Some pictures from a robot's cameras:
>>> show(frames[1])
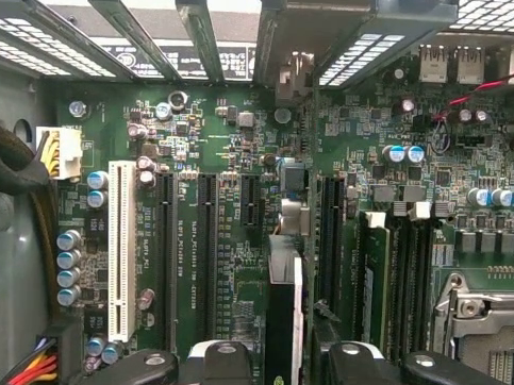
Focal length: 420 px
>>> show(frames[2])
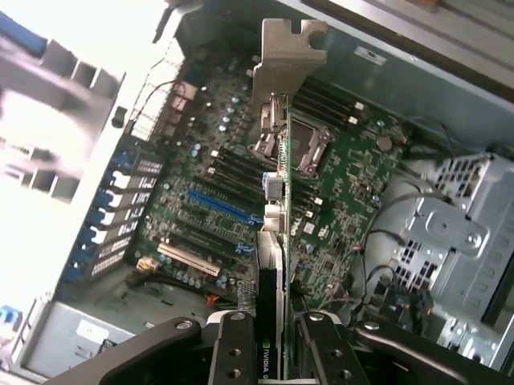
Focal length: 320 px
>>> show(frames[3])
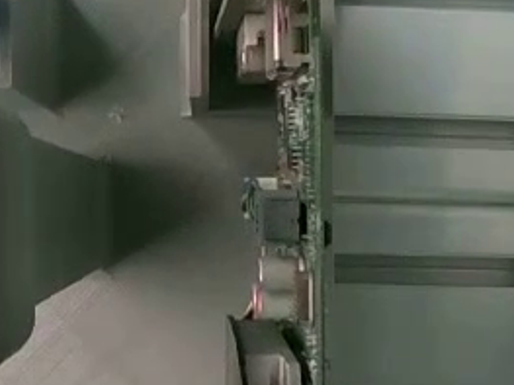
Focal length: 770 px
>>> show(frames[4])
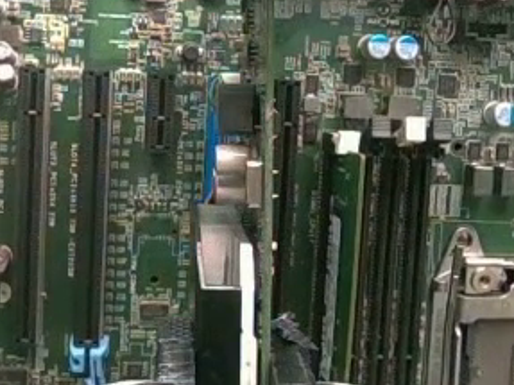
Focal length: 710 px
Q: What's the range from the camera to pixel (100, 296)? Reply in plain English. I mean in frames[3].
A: Its depth is about 21.4cm.
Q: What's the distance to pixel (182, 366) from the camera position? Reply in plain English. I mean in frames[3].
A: 21.6cm from the camera.
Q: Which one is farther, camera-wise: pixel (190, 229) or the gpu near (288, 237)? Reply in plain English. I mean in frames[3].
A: Pixel (190, 229) lies farther out.
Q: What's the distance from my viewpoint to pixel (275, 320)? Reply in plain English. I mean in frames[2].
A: Looks like 12.1cm.
